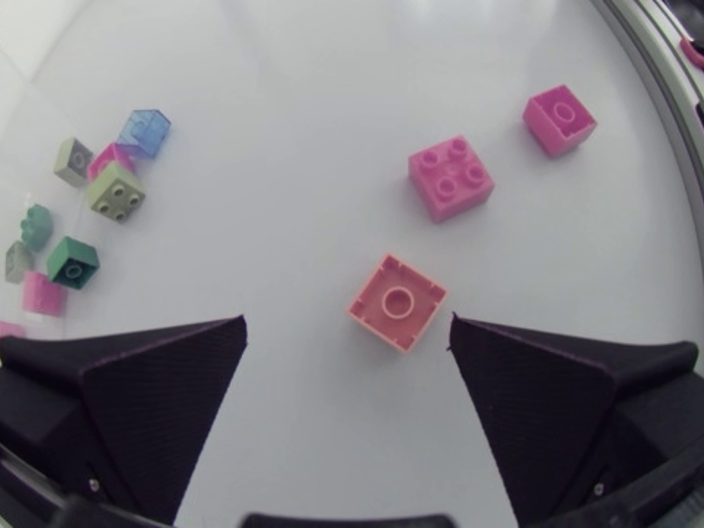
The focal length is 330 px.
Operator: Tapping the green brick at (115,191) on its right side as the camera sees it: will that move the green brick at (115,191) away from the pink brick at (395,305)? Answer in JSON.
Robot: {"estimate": "yes"}
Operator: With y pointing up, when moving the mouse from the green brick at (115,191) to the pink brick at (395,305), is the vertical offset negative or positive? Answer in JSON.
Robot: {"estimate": "negative"}
